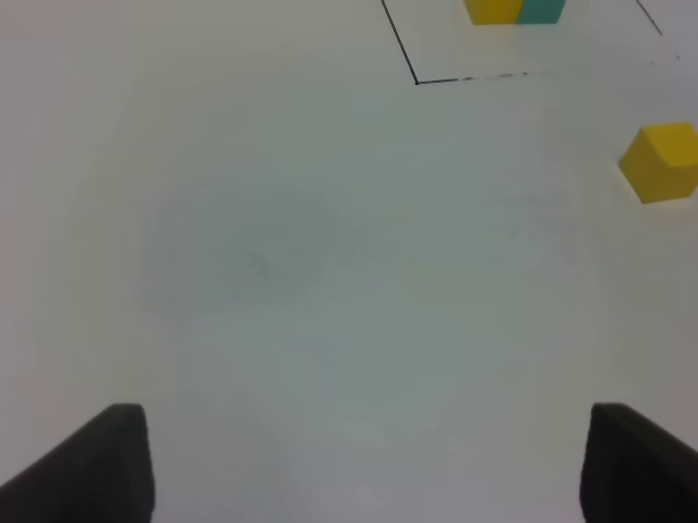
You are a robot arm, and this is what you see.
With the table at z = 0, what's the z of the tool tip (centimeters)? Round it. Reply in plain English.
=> The drop is 22 centimetres.
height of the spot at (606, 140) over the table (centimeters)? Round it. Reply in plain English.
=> It's 0 centimetres up.
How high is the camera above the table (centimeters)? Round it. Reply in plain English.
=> It's 34 centimetres up.
